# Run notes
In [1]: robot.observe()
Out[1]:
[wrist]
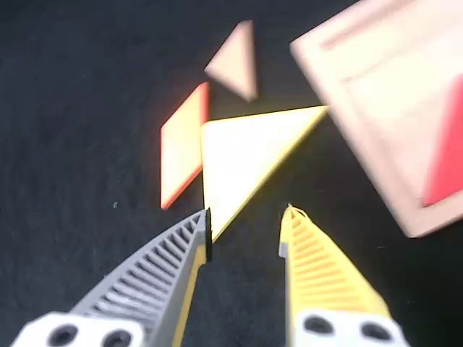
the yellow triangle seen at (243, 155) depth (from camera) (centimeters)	18.2
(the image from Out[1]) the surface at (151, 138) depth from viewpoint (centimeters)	20.5
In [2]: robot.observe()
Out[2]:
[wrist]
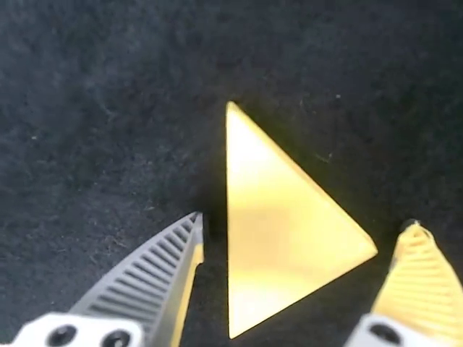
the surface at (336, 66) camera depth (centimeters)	8.5
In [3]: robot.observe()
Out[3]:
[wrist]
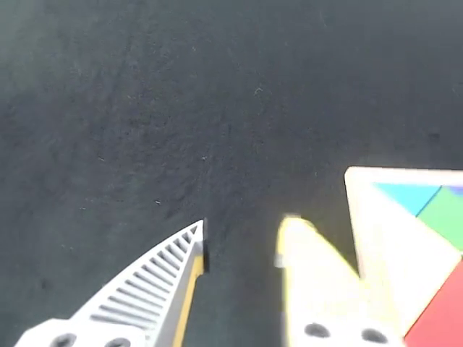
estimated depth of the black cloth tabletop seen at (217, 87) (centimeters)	26.1
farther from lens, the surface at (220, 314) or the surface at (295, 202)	surface at (295, 202)
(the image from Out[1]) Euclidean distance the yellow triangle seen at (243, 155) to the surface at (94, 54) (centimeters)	13.0
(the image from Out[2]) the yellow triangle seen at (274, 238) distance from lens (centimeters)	10.7
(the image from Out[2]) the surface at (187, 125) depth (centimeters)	9.4
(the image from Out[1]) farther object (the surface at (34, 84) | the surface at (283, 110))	surface at (34, 84)
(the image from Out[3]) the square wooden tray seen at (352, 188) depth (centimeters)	22.0
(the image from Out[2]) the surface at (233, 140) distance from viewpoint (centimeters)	9.3
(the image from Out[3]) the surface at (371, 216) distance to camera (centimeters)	21.1
